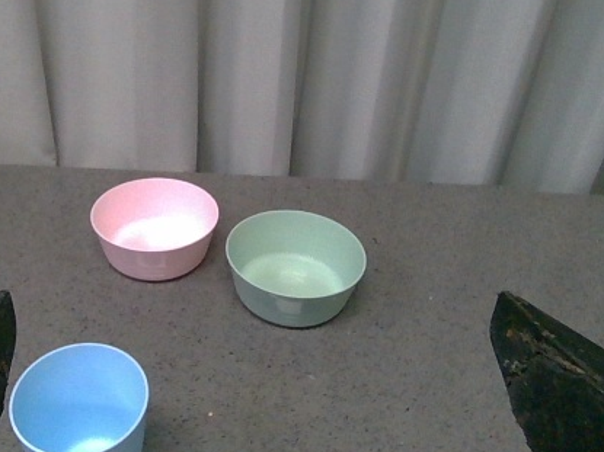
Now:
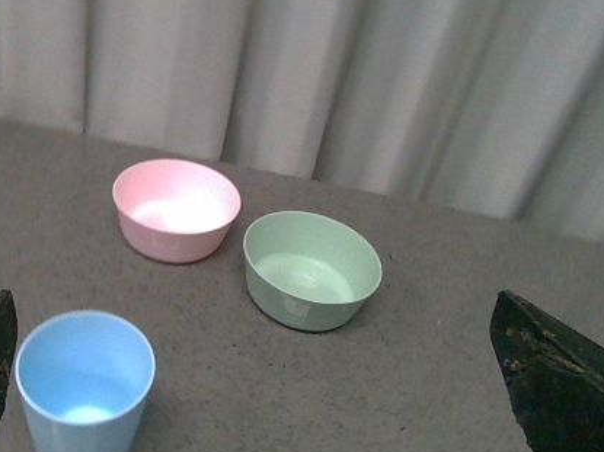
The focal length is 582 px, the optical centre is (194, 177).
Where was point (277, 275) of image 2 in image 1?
[264, 277]
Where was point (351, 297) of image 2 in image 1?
[340, 286]
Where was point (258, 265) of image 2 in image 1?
[244, 270]
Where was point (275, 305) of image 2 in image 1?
[267, 307]
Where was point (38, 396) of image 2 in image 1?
[38, 437]
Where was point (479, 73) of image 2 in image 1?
[434, 47]
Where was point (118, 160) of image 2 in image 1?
[95, 187]
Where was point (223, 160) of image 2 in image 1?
[199, 170]
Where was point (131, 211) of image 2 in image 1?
[112, 236]
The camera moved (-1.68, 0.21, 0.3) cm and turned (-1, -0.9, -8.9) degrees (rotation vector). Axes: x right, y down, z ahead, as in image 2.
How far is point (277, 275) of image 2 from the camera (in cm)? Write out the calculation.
In image 1: (264, 277)
Lens distortion: small
Without the rotation = (264, 277) rotated by (1, 0.9, 8.9) degrees = (258, 277)
Disparity in x = 258 - 277 = -19 px
Pixels from centre = 258 - 194 = 64 px
Depth = (focal length · move right - pixels from centre · move ahead) / disparity = (582 · (-1.68) - 64 · 0.3) / (-19) = (-977.76 - 19.2) / (-19) = -996.96 / (-19) = 52.5 cm
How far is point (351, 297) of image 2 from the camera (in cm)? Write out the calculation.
In image 1: (340, 286)
Lens distortion: small
Without the rotation = (340, 286) rotated by (1, 0.9, 8.9) degrees = (331, 298)
Disparity in x = 331 - 351 = -20 px
Pixels from centre = 331 - 194 = 137 px
Depth = (focal length · move right - pixels from centre · move ahead) / disparity = (582 · (-1.68) - 137 · 0.3) / (-20) = (-977.76 - 41.1) / (-20) = -1018.86 / (-20) = 50.9 cm
